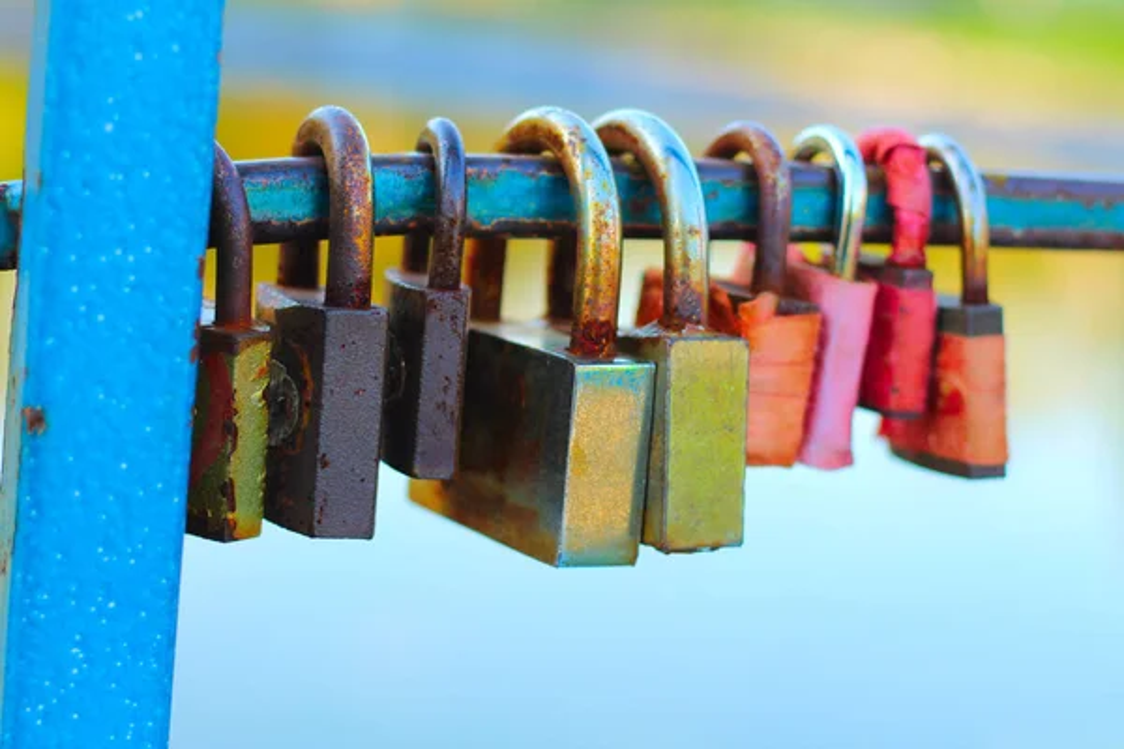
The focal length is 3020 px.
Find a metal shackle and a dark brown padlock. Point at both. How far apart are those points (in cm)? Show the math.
Metal shackle: pixel (589, 218), depth ≈ 56.1 cm
Dark brown padlock: pixel (326, 354), depth ≈ 52.8 cm
Gap across the image ≈ 5.3 cm
Depth gap = 56.1 − 52.8 = 3.3 cm
Distance = √(gap across the image² + depth gap²) = √(5.3² + 3.3²) = 6.2 cm
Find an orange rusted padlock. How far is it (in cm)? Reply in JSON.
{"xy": [961, 352], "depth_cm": 63.8}
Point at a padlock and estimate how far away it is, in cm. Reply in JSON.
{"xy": [553, 388], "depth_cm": 55.4}
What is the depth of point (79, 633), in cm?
48.1
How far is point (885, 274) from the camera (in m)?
0.636
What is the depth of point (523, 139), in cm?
57.8
